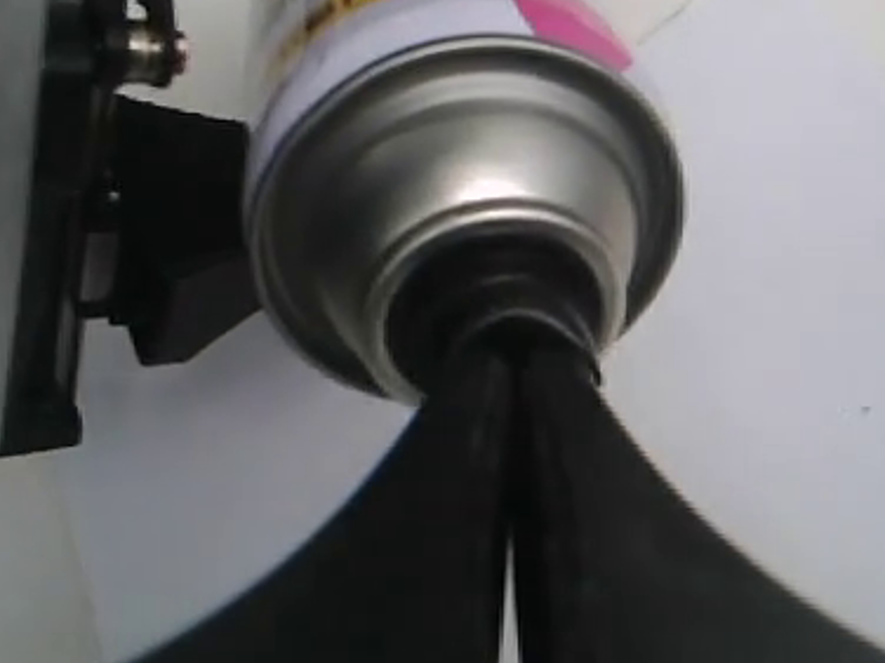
Operator: From the fingertips, how far forward (along the gripper axis) is the white paper at (874, 358)?
1) 122 millimetres
2) 67 millimetres
Robot: 1)
Operator: Must the jaws be moved left so they line up with the white paper at (874, 358)?
1) No
2) Yes
Robot: 1)
